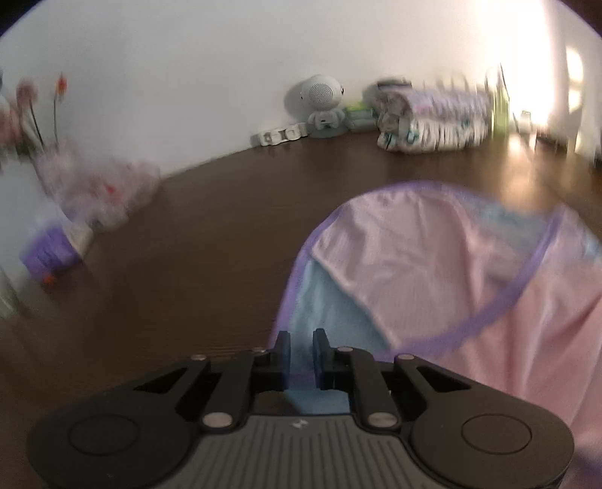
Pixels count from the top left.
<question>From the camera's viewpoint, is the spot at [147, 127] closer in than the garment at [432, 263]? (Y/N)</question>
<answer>N</answer>
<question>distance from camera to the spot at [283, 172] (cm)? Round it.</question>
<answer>around 41 cm</answer>
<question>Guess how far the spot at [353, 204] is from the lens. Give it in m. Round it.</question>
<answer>around 0.27 m</answer>
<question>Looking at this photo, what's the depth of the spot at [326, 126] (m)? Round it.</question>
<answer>around 0.53 m</answer>
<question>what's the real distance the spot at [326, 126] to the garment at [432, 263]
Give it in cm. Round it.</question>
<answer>around 45 cm</answer>
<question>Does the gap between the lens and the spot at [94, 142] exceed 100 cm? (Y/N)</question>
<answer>N</answer>
